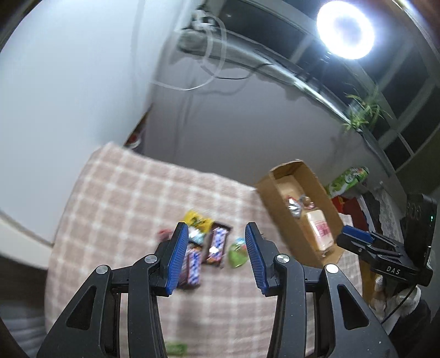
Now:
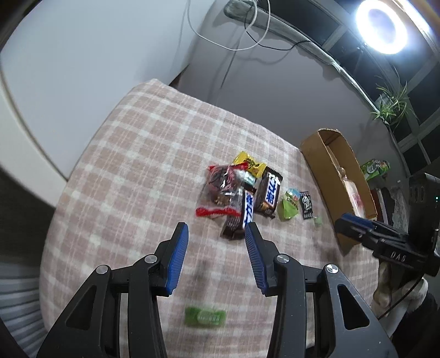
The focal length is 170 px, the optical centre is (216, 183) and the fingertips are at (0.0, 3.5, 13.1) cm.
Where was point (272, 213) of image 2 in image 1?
[219, 264]
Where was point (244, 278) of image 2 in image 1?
[199, 319]
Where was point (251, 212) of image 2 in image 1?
[198, 267]
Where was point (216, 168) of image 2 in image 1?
[165, 232]
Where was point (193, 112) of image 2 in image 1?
[144, 176]
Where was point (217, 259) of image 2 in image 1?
[173, 306]
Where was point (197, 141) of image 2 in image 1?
[148, 206]
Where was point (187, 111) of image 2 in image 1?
[138, 175]
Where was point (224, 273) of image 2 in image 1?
[181, 316]
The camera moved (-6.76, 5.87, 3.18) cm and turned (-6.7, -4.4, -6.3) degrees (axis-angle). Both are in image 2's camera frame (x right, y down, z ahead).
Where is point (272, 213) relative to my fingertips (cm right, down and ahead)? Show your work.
In image 1: (219, 264)
Lens distortion: too large to triangulate
Depth ≈ 23.0 cm
Right of the camera ≈ 8.0 cm
Down from the camera ≈ 4.3 cm
From the fingertips = (right, down, depth) - fingertips = (8.0, 4.3, 23.0) - (0.0, 3.5, 13.1) = (8.0, 0.8, 9.9) cm
Would closing now pinch that exact spot? no
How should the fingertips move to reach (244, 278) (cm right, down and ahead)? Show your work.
In image 1: (199, 319)
Lens distortion: too large to triangulate
Depth ≈ 19.1 cm
Right of the camera ≈ 3.5 cm
Down from the camera ≈ 12.2 cm
From the fingertips = (right, down, depth) - fingertips = (3.5, 12.2, 19.1) - (0.0, 3.5, 13.1) = (3.5, 8.7, 6.0) cm
Would closing now pinch that exact spot? no
